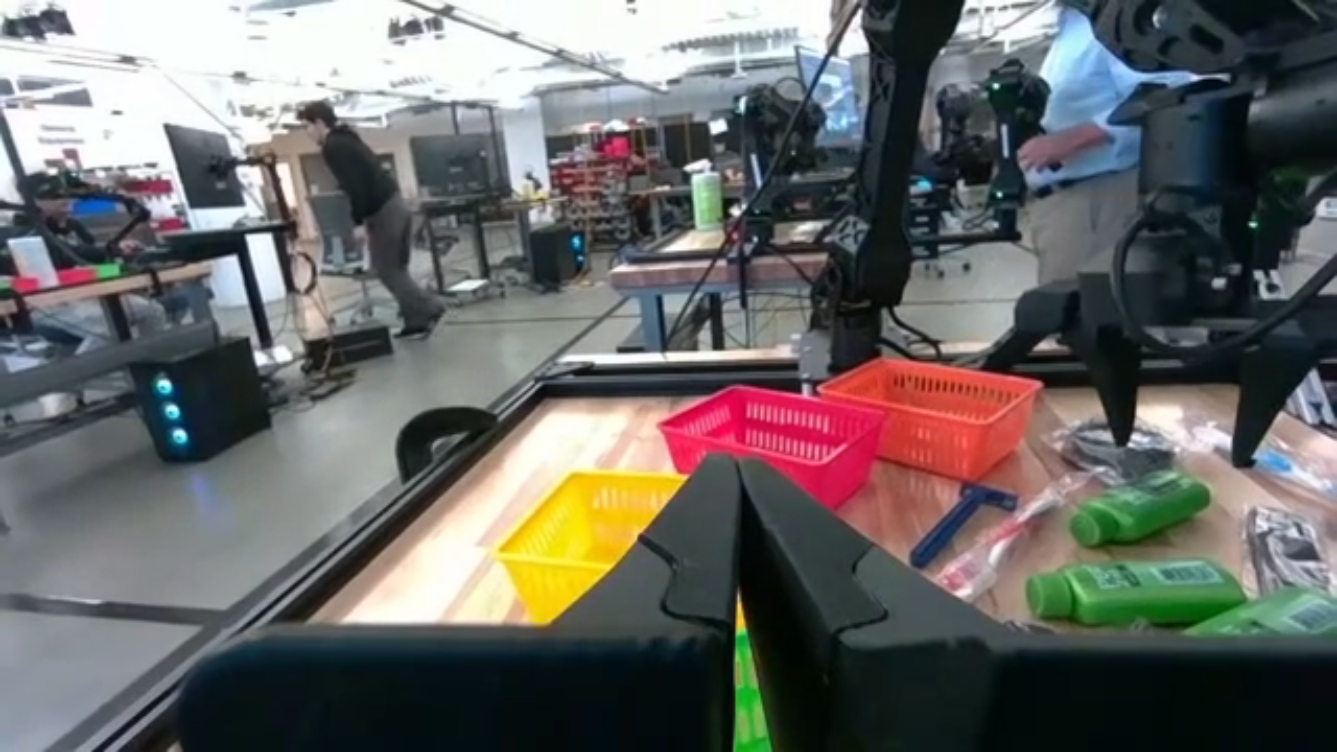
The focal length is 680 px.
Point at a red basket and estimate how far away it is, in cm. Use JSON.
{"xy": [786, 429], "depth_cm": 57.9}
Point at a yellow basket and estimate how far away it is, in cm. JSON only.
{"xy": [573, 535], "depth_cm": 45.5}
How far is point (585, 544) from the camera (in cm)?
46.3
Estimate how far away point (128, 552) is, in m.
2.150
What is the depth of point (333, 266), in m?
3.969
